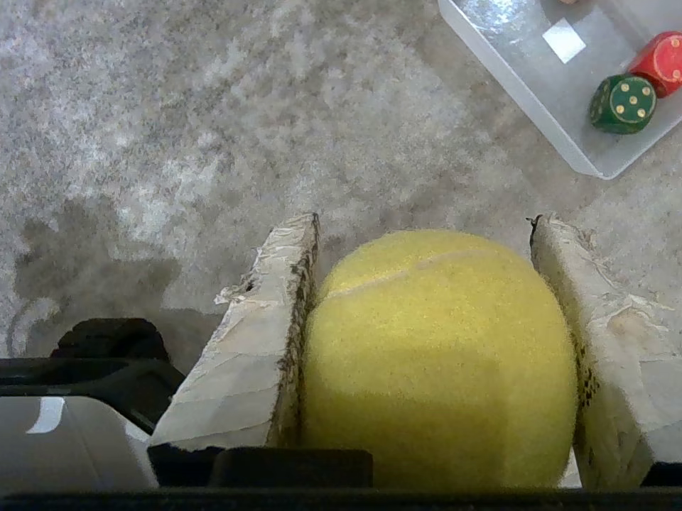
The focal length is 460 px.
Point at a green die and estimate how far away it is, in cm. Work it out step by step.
Location: (621, 108)
Endpoints: (593, 98), (654, 110)
Size in the image = sqrt((654 - 593)**2 + (110 - 98)**2) = 62 px
True size ~ 6.1 cm
Distance from the camera = focal length * true size / size in the image = 460 * 6.1 / 62 = 45.3 cm
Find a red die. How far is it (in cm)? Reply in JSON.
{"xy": [666, 62], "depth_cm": 45.1}
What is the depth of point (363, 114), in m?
0.52
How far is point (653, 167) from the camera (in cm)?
51.2
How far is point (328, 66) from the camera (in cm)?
51.9
